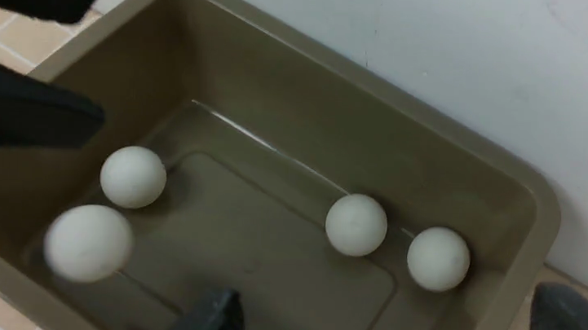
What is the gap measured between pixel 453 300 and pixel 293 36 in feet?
0.67

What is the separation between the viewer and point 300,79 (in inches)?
19.36

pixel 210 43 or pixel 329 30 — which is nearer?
pixel 329 30

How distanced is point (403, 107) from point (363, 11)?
65 mm

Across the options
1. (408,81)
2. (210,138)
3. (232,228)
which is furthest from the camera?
(210,138)

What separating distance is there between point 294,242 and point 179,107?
14.3 cm

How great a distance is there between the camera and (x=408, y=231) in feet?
1.69

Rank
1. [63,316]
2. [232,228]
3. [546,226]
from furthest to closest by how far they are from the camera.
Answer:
[232,228]
[546,226]
[63,316]

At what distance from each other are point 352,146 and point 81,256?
185mm

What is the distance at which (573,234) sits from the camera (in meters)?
0.48

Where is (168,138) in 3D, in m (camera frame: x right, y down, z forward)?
(-0.091, -0.020, 0.551)

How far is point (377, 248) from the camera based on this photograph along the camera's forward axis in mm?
506

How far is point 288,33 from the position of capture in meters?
0.48

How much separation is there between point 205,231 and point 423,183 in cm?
15.1

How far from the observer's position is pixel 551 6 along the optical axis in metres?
0.36

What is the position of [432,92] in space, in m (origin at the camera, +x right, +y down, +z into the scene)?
(0.088, -0.046, 0.462)

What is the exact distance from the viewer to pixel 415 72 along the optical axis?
459mm

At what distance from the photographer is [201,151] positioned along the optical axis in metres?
0.55

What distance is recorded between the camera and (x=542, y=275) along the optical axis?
0.51 m

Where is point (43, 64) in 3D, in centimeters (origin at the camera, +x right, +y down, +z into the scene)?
(-15.2, -6.1, 46.8)

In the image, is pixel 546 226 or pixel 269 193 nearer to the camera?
pixel 546 226

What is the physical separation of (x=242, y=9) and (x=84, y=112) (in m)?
0.23

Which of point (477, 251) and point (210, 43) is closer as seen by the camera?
point (477, 251)
